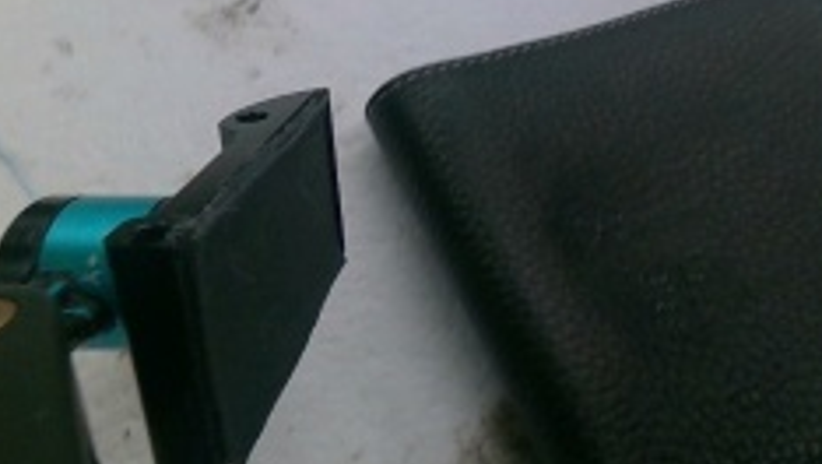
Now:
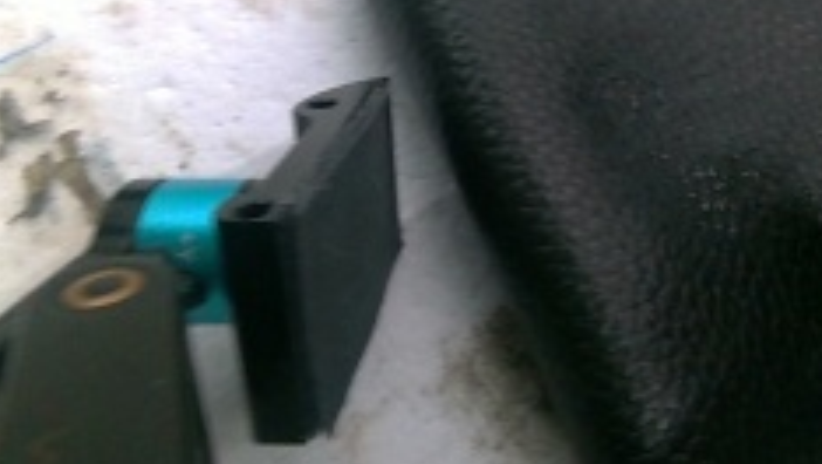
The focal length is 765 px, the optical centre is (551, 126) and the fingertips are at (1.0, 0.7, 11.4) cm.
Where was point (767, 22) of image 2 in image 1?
[707, 151]
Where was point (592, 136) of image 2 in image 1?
[565, 258]
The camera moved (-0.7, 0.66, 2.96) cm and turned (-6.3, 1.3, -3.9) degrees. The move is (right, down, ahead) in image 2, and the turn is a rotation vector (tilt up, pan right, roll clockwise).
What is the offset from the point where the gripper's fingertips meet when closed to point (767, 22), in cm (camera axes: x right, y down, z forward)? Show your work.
In image 1: (707, 151)
Lens distortion: small
Corrected for the turn = (707, 151) rotated by (6.3, -1.3, 3.9) degrees = (690, 77)
Disparity in x = 690 - 767 = -77 px
Pixels from centre = 690 - 551 = 139 px
Depth = (focal length * move right - pixels from centre * move ahead) / disparity = (765 * (-0.7) - 139 * 2.96) / (-77) = (-535.5 - 411.44) / (-77) = -946.94 / (-77) = 12.3 cm
Right of the camera = (x - centre x) * depth / focal length = (767 - 551) * 12.3 / 765 = 3.5 cm
Down from the camera = (y - centre y) * depth / focal length = (22 - 126) * 12.3 / 765 = -1.7 cm
From the fingertips = (right, down, depth) - fingertips = (3.5, -1.7, 12.3) - (1.0, 0.7, 11.4) = (2.5, -2.4, 0.9) cm
Would the fingertips close on that exact spot? no
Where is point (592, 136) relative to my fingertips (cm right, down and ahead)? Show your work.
In image 1: (565, 258)
Lens distortion: small
Corrected for the turn = (565, 258) rotated by (6.3, -1.3, 3.9) degrees = (542, 173)
Disparity in x = 542 - 592 = -50 px
Pixels from centre = 542 - 551 = -9 px
Depth = (focal length * move right - pixels from centre * move ahead) / disparity = (765 * (-0.7) - (-9) * 2.96) / (-50) = (-535.5 - (-26.64)) / (-50) = -508.86 / (-50) = 10.2 cm
Right of the camera = (x - centre x) * depth / focal length = (592 - 551) * 10.2 / 765 = 0.5 cm
Down from the camera = (y - centre y) * depth / focal length = (136 - 126) * 10.2 / 765 = 0.1 cm
From the fingertips = (right, down, depth) - fingertips = (0.5, 0.1, 10.2) - (1.0, 0.7, 11.4) = (-0.5, -0.6, -1.2) cm
Would the fingertips close on that exact spot? yes
